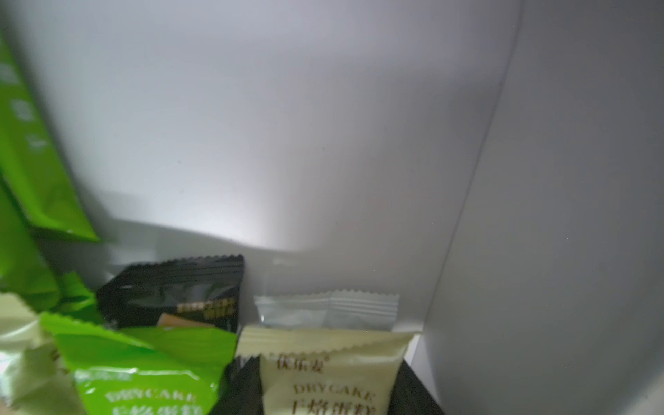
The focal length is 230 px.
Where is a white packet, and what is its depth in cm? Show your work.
Position in the image: (358, 310)
Endpoints: (256, 306), (397, 311)
Size in pixels = sqrt((397 - 256)^2 + (311 - 306)^2) = 141 px
Actual size: about 5.8 cm
Depth = focal length * actual size / size in pixels = 230 * 5.8 / 141 = 9.5 cm
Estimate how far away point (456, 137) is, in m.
0.07
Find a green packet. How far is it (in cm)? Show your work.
Position in the image: (144, 370)
Endpoints: (64, 363), (222, 377)
Size in pixels = sqrt((222 - 64)^2 + (377 - 363)^2) = 159 px
Actual size: about 4.5 cm
Depth = focal length * actual size / size in pixels = 230 * 4.5 / 159 = 6.5 cm
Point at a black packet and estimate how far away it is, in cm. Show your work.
Position in the image: (190, 288)
Endpoints: (99, 288), (238, 294)
Size in pixels = sqrt((238 - 99)^2 + (294 - 288)^2) = 139 px
Actual size: about 4.9 cm
Depth = focal length * actual size / size in pixels = 230 * 4.9 / 139 = 8.1 cm
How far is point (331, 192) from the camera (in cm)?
7.7
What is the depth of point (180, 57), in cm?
6.2
